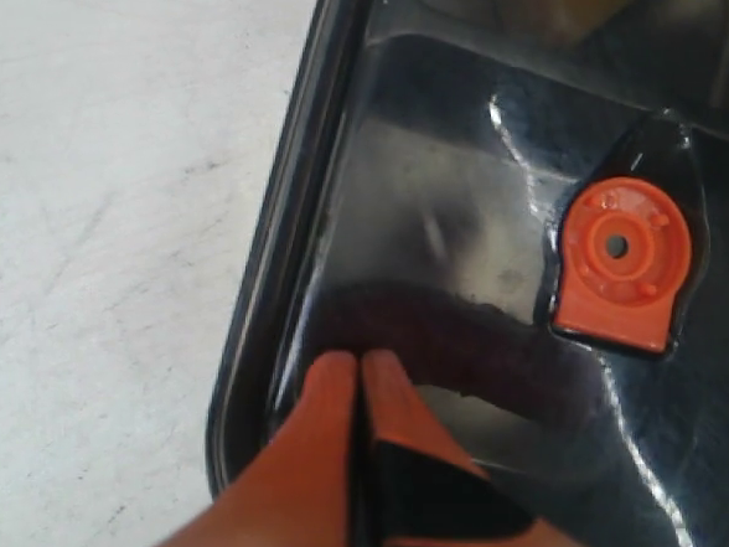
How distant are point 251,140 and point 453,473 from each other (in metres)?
0.132

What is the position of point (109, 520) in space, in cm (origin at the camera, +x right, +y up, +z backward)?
(-7.6, -7.3, -18.7)

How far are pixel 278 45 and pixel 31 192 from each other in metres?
0.083

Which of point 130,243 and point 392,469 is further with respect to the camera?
point 130,243

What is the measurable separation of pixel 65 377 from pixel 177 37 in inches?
4.13

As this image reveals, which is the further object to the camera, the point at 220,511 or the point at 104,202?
the point at 104,202

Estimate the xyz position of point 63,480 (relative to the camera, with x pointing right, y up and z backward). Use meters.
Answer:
(-0.088, -0.061, -0.183)

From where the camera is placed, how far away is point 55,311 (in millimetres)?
178

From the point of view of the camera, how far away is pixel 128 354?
0.183m

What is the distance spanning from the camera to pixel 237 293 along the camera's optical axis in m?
0.187

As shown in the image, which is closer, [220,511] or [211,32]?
[220,511]

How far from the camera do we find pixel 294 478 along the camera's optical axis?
0.250 ft

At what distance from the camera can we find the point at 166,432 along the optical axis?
0.187 metres

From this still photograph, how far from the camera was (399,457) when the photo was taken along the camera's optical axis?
0.268 feet

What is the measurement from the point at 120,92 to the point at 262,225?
56 mm

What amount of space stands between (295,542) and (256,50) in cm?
15.3

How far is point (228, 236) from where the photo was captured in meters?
0.185

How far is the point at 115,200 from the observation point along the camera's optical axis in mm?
177

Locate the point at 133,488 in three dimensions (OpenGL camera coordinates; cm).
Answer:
(-6.9, -6.4, -18.7)

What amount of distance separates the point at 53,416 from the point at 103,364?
20 mm

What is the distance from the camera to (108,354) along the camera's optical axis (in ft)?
0.596
